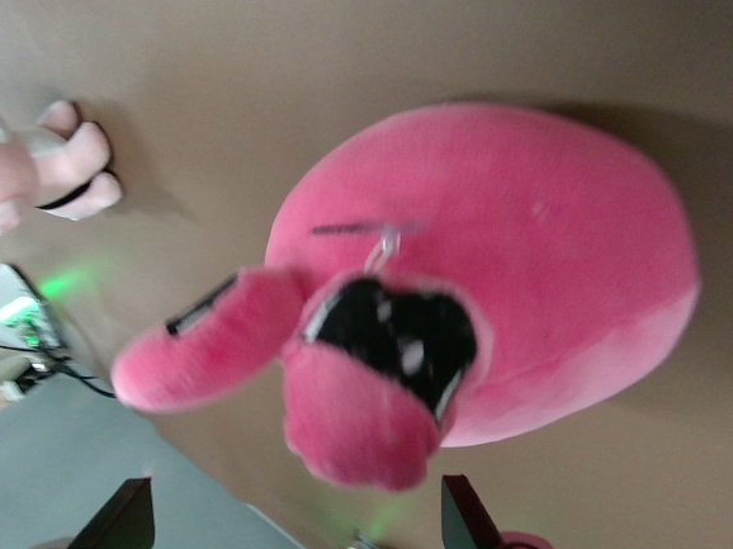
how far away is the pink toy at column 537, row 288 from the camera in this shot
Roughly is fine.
I'd estimate 16cm.
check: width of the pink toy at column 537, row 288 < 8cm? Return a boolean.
false
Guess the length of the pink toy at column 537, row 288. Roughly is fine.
Looks like 21cm.
